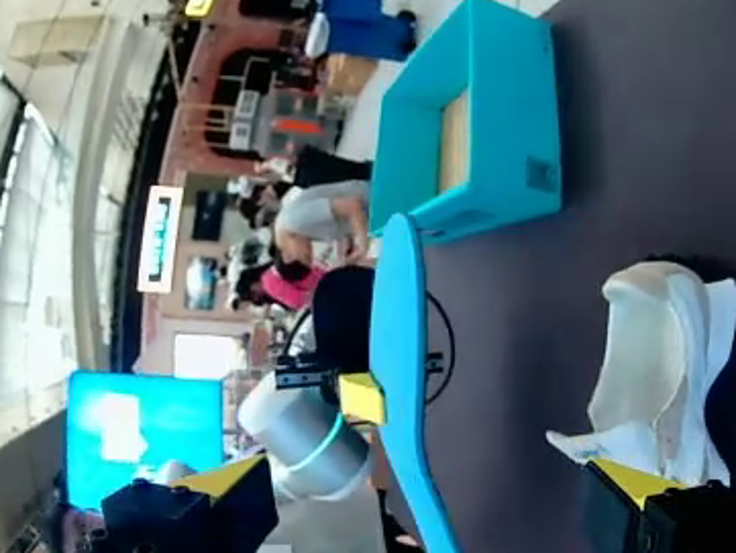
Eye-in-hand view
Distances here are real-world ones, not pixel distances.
straight-line distance the spot at pixel 400,207 to the spot at pixel 474,427 - 43.0 cm
distance from the spot at pixel 681,468 to the spot at pixel 84,307 - 711.6 cm
the spot at pixel 455,515 distance from the spot at pixel 467,458 - 12.7 cm
the spot at pixel 474,427 distance to camera - 65.7 cm
distance camera to the spot at pixel 681,468 - 22.9 cm
the spot at pixel 84,307 depth from viewpoint - 560.7 cm
the spot at pixel 196,278 vs the spot at pixel 400,207 nearer - the spot at pixel 400,207
